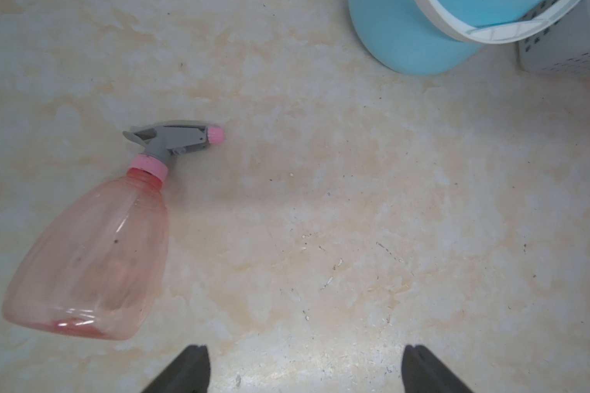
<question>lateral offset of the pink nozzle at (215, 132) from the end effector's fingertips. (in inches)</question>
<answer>To be in line with the pink nozzle at (215, 132), the fingertips should slide 3.2 inches left.</answer>
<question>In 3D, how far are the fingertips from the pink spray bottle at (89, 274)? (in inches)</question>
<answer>The gap between the jaw tips and the pink spray bottle is about 6.4 inches.</answer>
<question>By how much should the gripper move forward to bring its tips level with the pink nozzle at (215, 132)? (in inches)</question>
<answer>Looking down the gripper's axis, the fingertips are behind the pink nozzle at (215, 132) by 7.8 inches.</answer>
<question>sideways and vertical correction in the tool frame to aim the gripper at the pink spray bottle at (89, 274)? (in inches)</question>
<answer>The in-plane displacement from the gripper axis to the pink spray bottle at (89, 274) amounts to 5.6 inches left and 1.2 inches down.</answer>
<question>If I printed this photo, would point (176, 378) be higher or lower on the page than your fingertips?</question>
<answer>Point (176, 378) is lower in the photo.</answer>
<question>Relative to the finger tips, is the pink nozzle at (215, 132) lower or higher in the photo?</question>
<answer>In the photo, the pink nozzle at (215, 132) appears higher than the finger tips.</answer>
